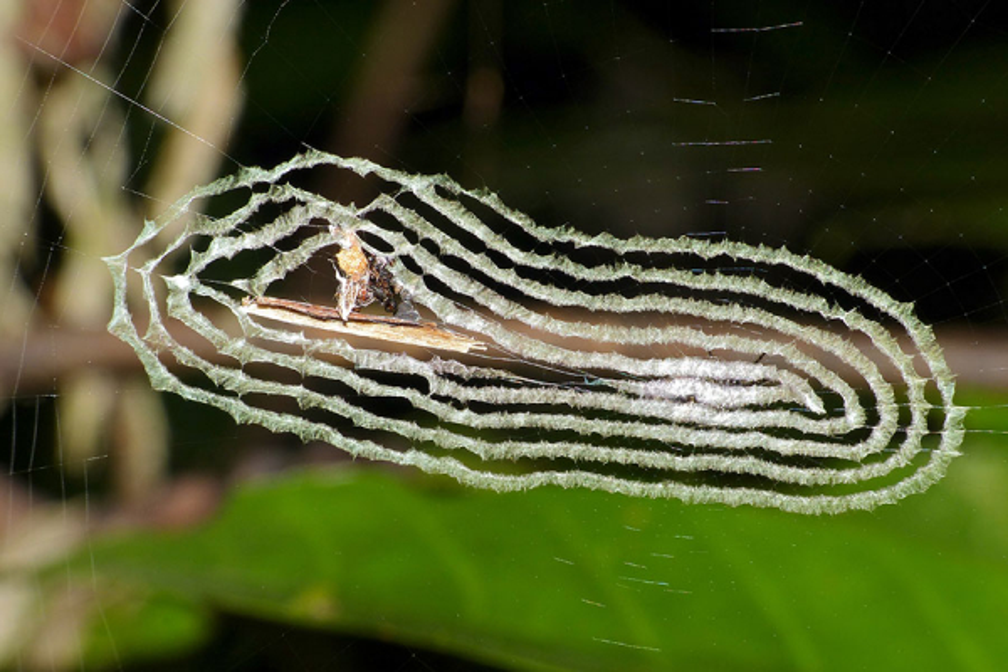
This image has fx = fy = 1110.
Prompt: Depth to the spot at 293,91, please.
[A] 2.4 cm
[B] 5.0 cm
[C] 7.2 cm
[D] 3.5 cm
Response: C

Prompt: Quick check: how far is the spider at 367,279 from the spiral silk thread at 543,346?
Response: 1.1 cm

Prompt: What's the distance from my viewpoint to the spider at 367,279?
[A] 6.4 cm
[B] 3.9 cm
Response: A

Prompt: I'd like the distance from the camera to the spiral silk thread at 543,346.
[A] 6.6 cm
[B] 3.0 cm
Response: A

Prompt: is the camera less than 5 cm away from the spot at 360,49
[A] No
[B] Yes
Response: A

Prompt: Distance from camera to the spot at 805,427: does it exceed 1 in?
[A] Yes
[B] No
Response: A

